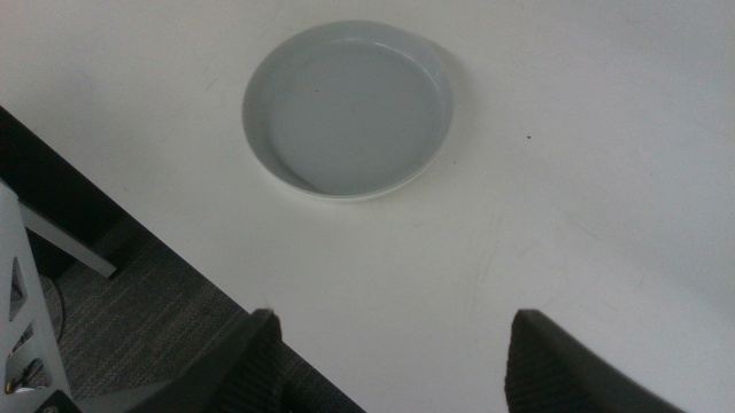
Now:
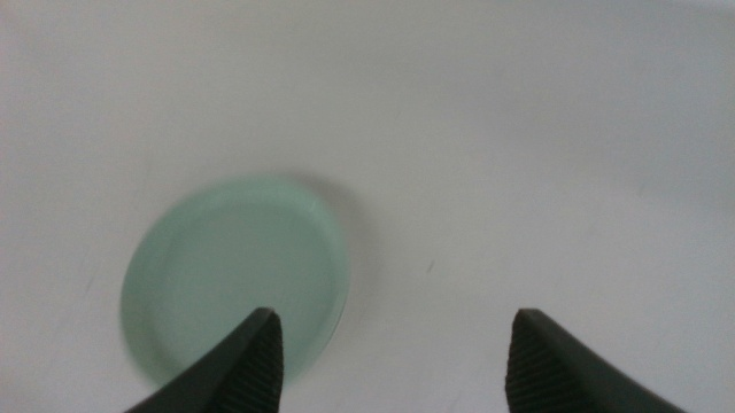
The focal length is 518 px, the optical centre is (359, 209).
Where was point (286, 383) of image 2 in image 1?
[375, 191]
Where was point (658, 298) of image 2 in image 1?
out of view
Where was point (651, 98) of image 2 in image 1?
out of view
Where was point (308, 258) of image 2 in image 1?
[417, 95]
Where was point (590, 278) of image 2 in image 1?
[690, 168]
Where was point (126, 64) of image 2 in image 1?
out of view
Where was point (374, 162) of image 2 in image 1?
[498, 29]
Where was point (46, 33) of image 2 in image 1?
out of view
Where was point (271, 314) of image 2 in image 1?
on the gripper
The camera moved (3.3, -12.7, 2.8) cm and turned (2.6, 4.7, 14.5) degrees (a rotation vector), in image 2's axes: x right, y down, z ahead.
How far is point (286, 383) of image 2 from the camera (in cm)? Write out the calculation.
Same point in image 1: (375, 191)
Lens distortion: small
With the camera's turn undone = (375, 191) rotated by (-2.6, -4.7, -14.5) degrees = (331, 216)
Shift in y = 216 - 383 = -167 px
Pixels from centre = 216 - 209 = 7 px
Depth = (focal length * move down - pixels from centre * move ahead) / shift = (518 * (-12.7) - 7 * 2.8) / (-167) = (-6578.6 - 19.6) / (-167) = -6598.2 / (-167) = 39.5 cm
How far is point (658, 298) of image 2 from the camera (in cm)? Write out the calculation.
Same point in image 1: out of view, so can't triangulate
Estimated depth ≈ 39.3 cm
